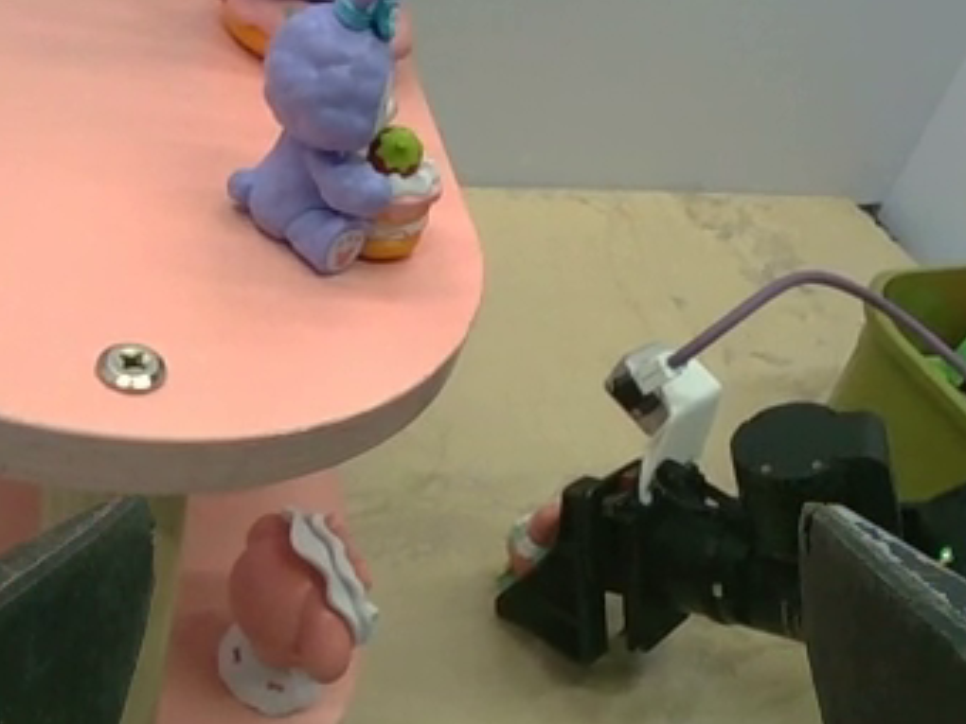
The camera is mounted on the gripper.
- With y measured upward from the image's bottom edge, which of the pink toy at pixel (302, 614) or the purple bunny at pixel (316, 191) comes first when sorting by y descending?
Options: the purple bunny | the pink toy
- the purple bunny
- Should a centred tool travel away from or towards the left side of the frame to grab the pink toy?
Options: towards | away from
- towards
